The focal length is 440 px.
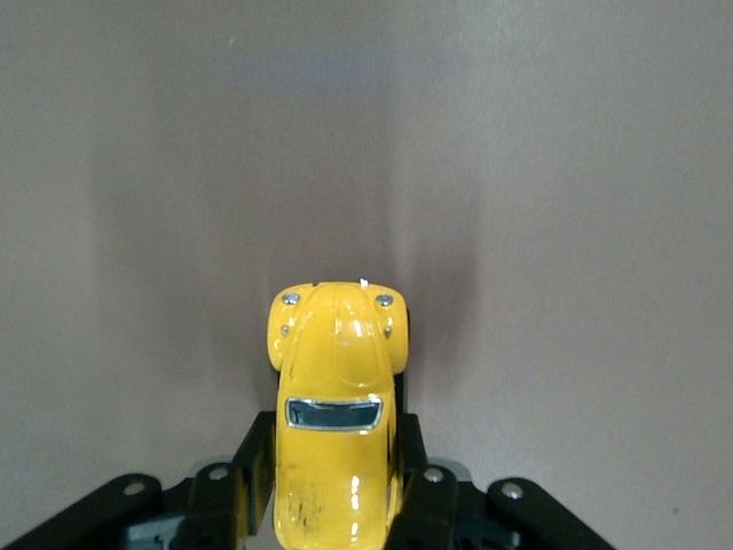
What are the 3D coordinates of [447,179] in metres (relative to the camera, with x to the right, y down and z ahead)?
(0.027, -0.034, 0.153)

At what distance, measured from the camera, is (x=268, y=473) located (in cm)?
14.0

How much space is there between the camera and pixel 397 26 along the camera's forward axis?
0.148m

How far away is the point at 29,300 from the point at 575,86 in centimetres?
21.2

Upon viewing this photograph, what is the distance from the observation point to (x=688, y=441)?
6.28 inches

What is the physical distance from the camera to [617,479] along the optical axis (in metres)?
0.162

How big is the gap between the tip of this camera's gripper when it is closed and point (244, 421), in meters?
0.037

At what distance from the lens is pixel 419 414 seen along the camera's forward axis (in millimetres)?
163

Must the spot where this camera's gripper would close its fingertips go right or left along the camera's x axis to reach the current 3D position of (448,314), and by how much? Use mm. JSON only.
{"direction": "right", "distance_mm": 39}

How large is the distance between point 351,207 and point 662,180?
0.352 feet

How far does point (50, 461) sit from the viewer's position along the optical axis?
6.78 inches

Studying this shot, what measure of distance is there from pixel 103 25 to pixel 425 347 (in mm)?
160

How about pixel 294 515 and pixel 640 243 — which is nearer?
pixel 294 515

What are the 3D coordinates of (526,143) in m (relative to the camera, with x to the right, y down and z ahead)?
(0.054, -0.045, 0.151)

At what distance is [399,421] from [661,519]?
0.108m

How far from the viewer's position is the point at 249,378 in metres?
0.165

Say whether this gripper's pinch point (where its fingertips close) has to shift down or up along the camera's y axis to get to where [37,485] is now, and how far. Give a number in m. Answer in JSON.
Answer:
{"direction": "down", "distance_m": 0.023}

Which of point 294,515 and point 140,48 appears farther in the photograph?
point 140,48

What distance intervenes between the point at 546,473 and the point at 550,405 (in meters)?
0.027

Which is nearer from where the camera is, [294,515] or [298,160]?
[294,515]

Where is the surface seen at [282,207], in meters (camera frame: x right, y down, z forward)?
(-0.031, -0.024, 0.157)

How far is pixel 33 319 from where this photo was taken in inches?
6.54

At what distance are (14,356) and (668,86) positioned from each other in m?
0.255

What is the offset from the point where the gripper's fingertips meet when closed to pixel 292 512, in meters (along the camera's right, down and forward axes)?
(-0.012, 0.009, -0.036)

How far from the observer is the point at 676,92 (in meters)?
0.147
